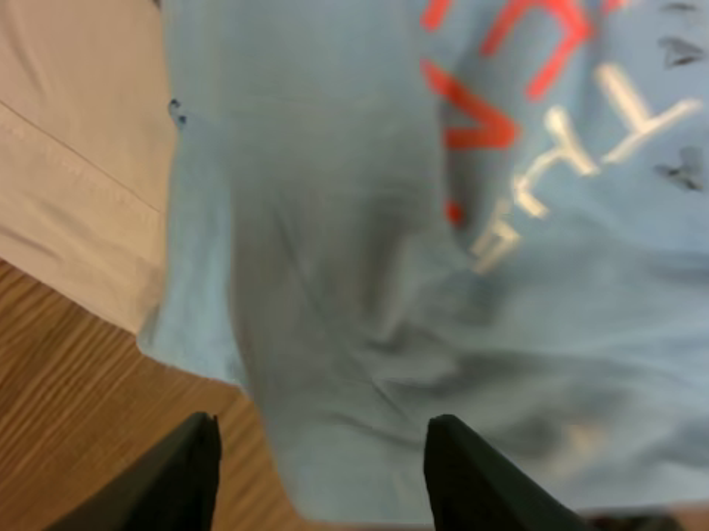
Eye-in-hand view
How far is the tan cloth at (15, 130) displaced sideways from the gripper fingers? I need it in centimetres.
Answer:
12.8 left
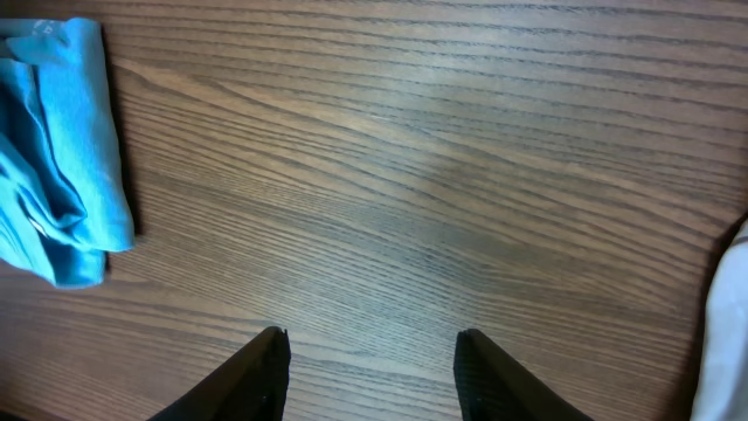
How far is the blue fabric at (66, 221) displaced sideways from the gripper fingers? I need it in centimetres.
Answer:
21.4 left
